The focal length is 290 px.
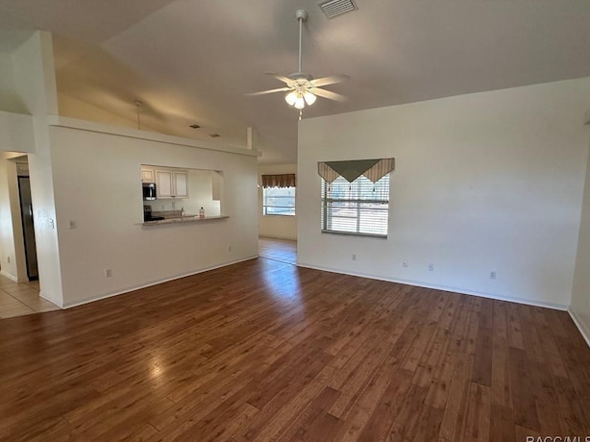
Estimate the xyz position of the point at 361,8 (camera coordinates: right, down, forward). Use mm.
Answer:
(654, -2079, 2841)

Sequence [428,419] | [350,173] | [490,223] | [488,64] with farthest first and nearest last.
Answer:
[350,173], [490,223], [488,64], [428,419]

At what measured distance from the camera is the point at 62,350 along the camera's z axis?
283 centimetres

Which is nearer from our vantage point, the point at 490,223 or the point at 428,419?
the point at 428,419

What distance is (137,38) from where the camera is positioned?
12.7ft

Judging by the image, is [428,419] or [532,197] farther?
[532,197]

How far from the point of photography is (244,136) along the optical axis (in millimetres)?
7219

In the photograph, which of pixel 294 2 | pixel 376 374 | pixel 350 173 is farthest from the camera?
pixel 350 173

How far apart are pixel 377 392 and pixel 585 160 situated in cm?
378

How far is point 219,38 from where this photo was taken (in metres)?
3.63

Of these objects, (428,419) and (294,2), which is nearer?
(428,419)

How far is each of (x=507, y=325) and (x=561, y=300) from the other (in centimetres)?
108

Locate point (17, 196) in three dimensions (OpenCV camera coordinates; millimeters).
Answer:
(-4709, -413, 4954)

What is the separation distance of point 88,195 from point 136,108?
3.06m

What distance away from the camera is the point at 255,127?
6465mm

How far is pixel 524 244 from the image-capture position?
3.88m

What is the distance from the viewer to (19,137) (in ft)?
12.3

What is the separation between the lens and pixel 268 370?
250cm

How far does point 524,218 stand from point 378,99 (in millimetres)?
2696

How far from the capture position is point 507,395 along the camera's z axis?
2179 mm

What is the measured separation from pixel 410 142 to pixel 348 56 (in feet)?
5.83

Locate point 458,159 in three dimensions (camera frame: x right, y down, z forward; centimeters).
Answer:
(243, -92, 426)

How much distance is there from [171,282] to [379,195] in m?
3.93
